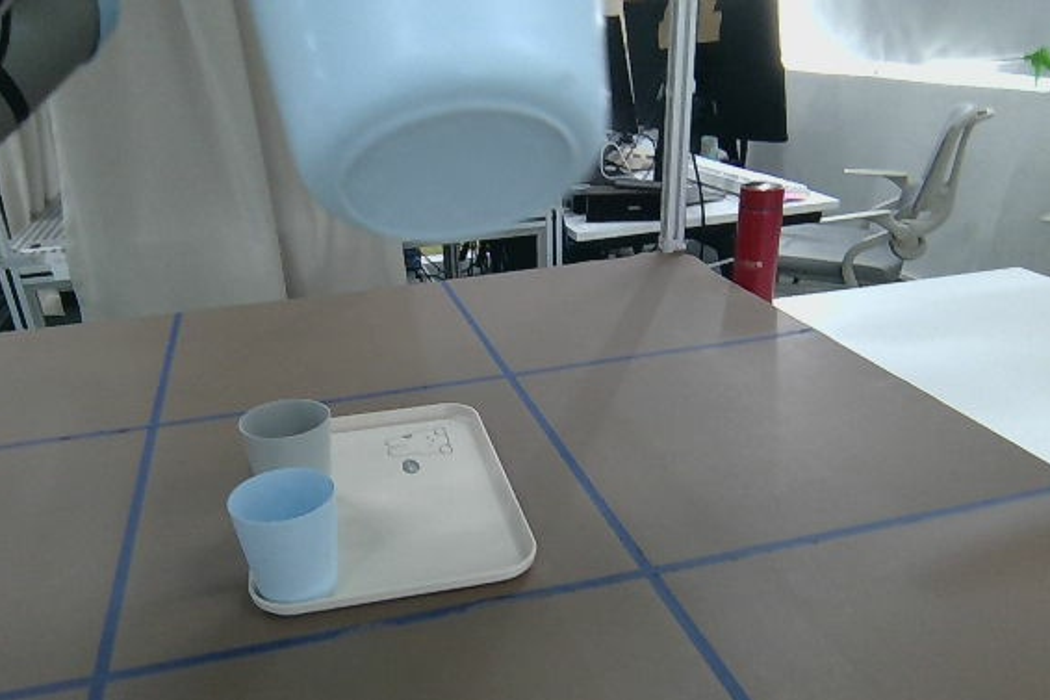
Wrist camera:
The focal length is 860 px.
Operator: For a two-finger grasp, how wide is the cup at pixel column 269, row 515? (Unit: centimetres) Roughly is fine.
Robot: 7 cm
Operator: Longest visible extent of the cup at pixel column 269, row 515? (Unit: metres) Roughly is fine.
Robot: 0.10 m
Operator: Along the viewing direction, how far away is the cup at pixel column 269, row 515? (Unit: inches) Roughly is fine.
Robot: 26 in
